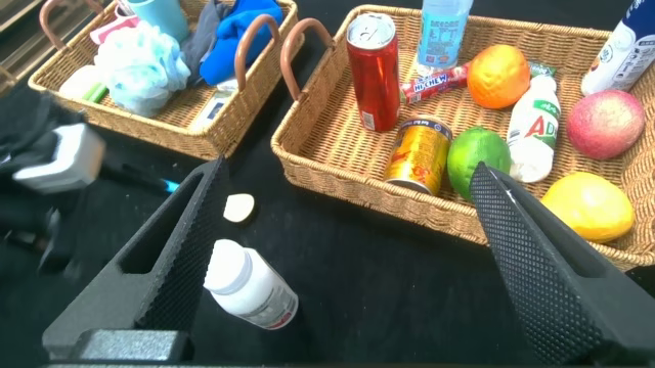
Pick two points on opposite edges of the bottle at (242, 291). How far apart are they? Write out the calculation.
Real span ≈ 5.0 cm
Edges: (224, 310), (269, 265)
Apparent span = sqrt((269 - 224)^2 + (310 - 265)^2) = 64 px
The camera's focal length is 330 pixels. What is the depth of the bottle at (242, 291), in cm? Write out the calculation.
Distance = focal length * real span / apparent span = 330 * 5.0 / 64 = 25.8 cm
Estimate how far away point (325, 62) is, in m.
0.47
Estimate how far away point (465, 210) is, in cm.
32.7
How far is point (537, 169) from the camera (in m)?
0.36
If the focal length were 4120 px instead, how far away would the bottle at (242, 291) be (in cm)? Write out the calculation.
Distance = focal length * real span / apparent span = 4120 * 5.0 / 64 = 321.9 cm
